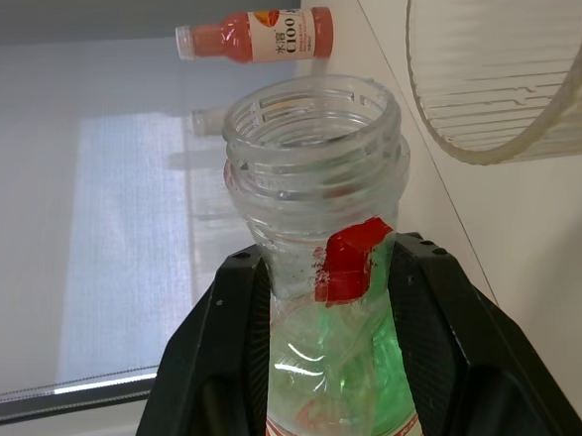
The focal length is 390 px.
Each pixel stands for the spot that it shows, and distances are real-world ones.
What's the length of the vector from the spot at pixel <432, 302> to the spot at pixel <349, 162>? No need to be exact.
Answer: Around 1 inch.
Which is farther from the spot the photo was taken from, the spot at pixel <427, 102> or the spot at pixel <194, 33>?
Answer: The spot at pixel <194, 33>.
distance from the spot at pixel <247, 54> to the spot at pixel <194, 33>? No need to be exact.
Answer: Around 3 inches.
